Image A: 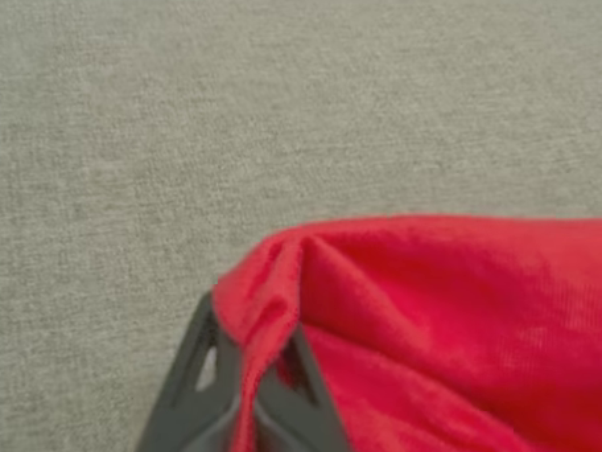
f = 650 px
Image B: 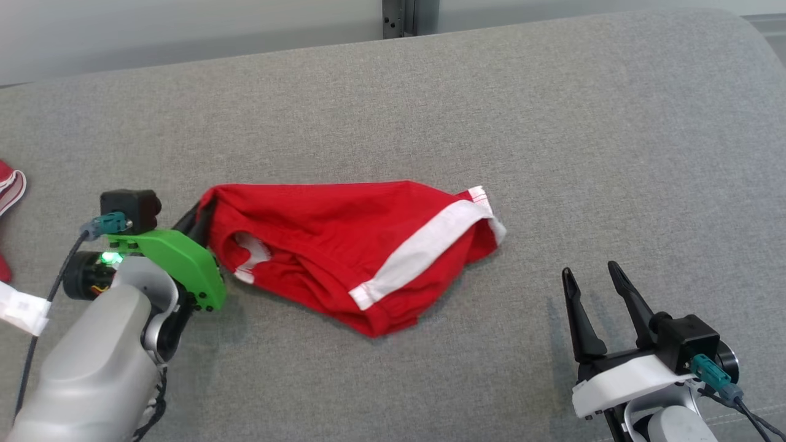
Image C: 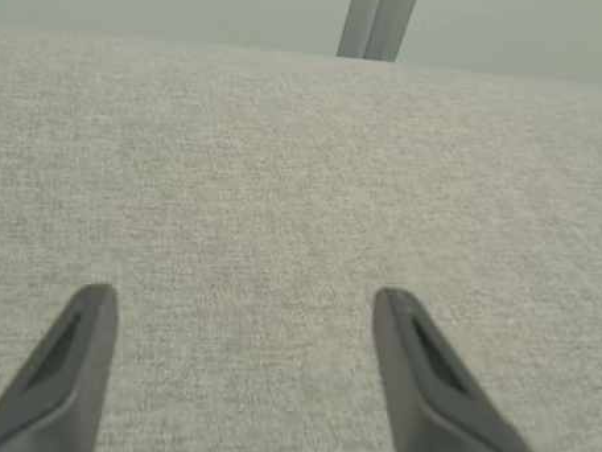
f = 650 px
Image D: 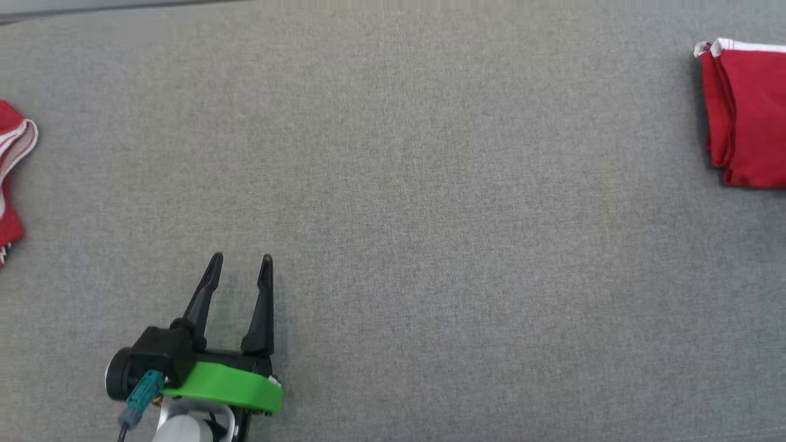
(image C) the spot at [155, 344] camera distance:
7 inches
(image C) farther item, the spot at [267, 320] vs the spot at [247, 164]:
The spot at [247, 164]
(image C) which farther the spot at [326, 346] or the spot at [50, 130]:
The spot at [50, 130]
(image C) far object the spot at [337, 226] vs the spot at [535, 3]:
The spot at [535, 3]
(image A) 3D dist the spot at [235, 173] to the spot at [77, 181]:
2 inches
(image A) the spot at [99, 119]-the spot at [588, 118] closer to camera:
The spot at [99, 119]
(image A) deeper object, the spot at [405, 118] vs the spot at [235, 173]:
The spot at [405, 118]
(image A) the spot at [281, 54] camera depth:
10 inches
